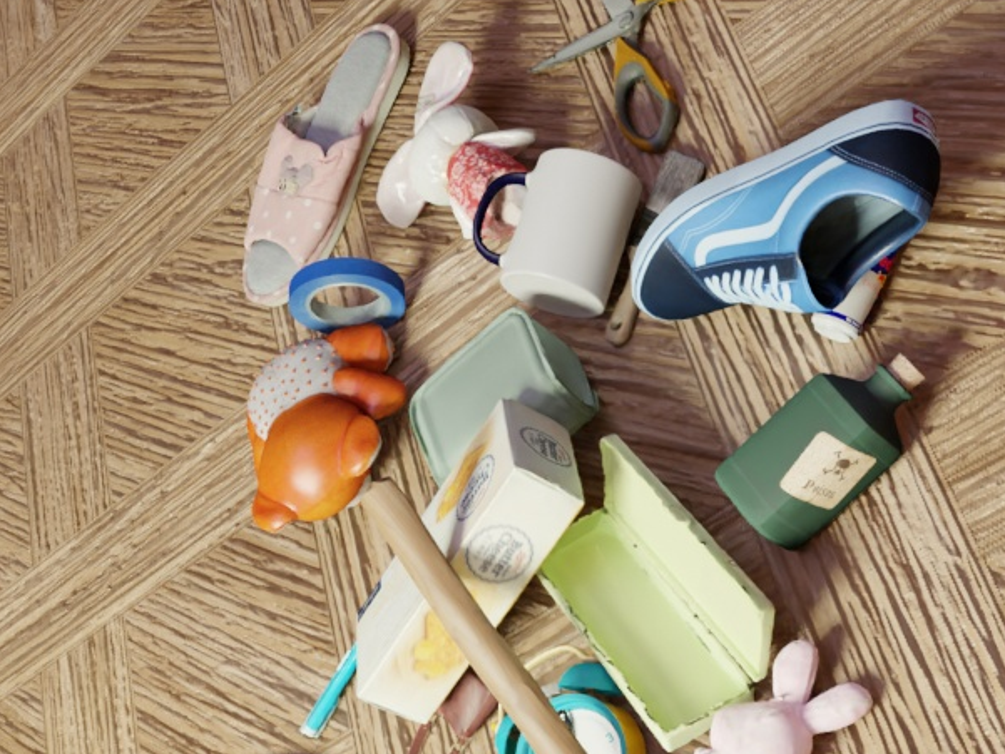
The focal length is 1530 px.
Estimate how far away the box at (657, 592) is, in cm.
98.0
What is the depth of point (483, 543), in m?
1.018
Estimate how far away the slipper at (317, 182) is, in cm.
136.5
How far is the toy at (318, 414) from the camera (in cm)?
122.7
